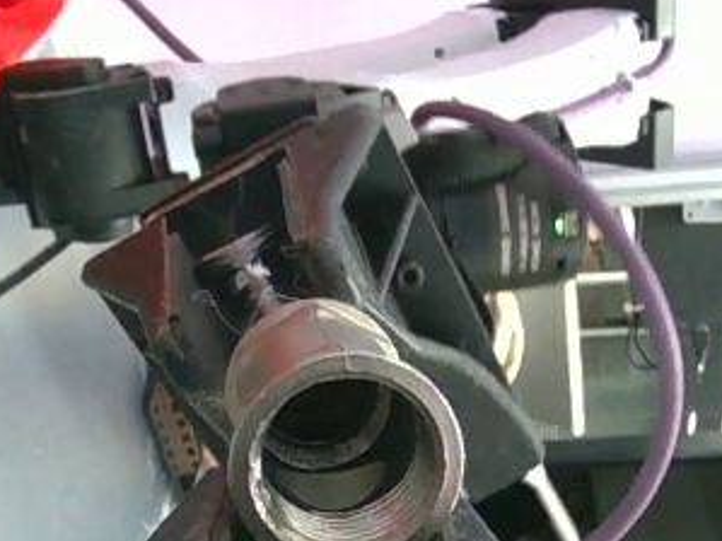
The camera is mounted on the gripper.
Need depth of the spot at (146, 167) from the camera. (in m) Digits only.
0.516

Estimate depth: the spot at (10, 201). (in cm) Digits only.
55.2

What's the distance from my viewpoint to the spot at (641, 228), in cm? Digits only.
104.8

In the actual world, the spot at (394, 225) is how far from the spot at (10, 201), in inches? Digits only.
14.9

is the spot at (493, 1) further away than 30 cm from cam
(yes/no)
Yes

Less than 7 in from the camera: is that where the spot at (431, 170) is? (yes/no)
No

